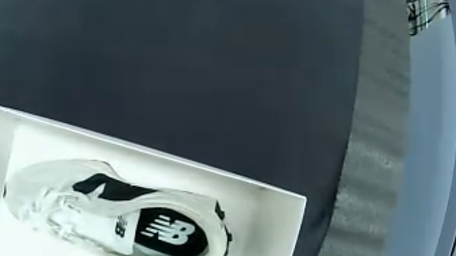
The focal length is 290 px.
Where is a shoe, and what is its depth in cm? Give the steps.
Position in the image: (73, 198)
Endpoints: (105, 253), (128, 183)
Apparent span = √((128 - 105)² + (253 - 183)²) = 74 px
Real span ≈ 8.0 cm
Distance = focal length · real span / apparent span = 290 · 8.0 / 74 = 31.4 cm
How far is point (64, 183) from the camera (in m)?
0.308
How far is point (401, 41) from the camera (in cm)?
39.5
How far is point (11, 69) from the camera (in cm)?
38.3
